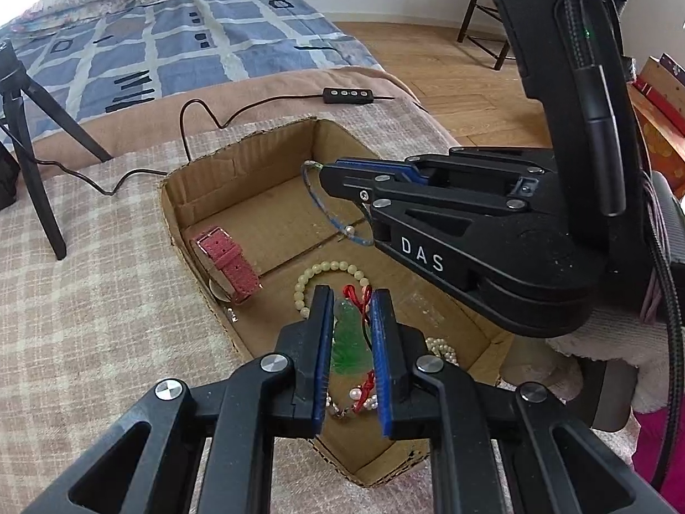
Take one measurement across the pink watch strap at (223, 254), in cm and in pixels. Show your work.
Actual size ≈ 5.1 cm
Endpoints: (208, 229), (250, 296)
Size in pixels = √((250 − 208)² + (296 − 229)²) = 79 px
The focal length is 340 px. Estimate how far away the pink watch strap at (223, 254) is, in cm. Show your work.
Depth = focal length × actual size ÷ size in pixels = 340 × 5.1 ÷ 79 = 21.9 cm
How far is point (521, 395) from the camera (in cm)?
6.4
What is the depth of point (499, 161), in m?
0.15
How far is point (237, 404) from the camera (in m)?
0.06
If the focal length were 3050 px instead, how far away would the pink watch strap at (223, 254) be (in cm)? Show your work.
Depth = focal length × actual size ÷ size in pixels = 3050 × 5.1 ÷ 79 = 196.9 cm
